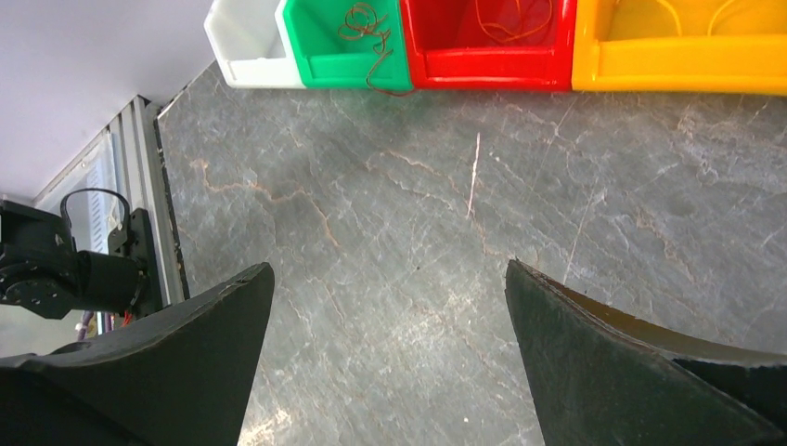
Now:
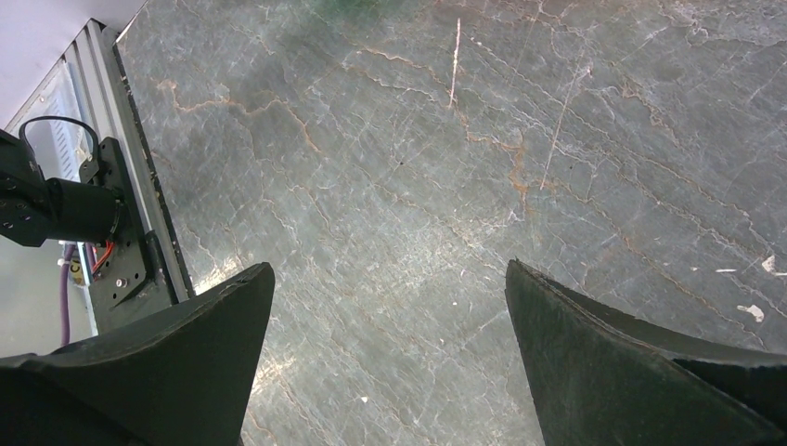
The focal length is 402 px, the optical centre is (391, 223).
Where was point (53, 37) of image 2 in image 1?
[101, 109]
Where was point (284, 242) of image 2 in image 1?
[298, 333]
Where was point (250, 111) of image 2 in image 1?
[274, 199]
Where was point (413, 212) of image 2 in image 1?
[428, 319]
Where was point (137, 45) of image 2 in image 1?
[176, 123]
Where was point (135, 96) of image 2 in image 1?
[168, 170]
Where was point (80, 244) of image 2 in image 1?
[99, 313]
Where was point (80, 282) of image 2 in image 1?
hidden
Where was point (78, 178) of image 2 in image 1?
[106, 244]
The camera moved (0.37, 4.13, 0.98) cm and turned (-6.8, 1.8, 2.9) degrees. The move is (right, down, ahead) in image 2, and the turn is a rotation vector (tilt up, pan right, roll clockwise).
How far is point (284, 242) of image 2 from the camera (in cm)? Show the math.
In image 1: (298, 333)
Lens distortion: small
Corrected for the turn = (298, 333) rotated by (6.8, -1.8, -2.9) degrees = (292, 288)
Parallax in y = 288 - 242 = 46 px
Pixels from centre = 288 - 223 = 65 px
Depth = (focal length × move down - pixels from centre × move ahead) / parallax = (402 × 4.13 - 65 × 0.98) / 46 = (1660.26 - 63.7) / 46 = 1596.56 / 46 = 34.7 cm
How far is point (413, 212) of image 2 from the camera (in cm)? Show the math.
In image 1: (428, 319)
Lens distortion: small
Corrected for the turn = (428, 319) rotated by (6.8, -1.8, -2.9) degrees = (418, 268)
Parallax in y = 268 - 212 = 56 px
Pixels from centre = 268 - 223 = 45 px
Depth = (focal length × move down - pixels from centre × move ahead) / parallax = (402 × 4.13 - 45 × 0.98) / 56 = (1660.26 - 44.1) / 56 = 1616.16 / 56 = 28.9 cm
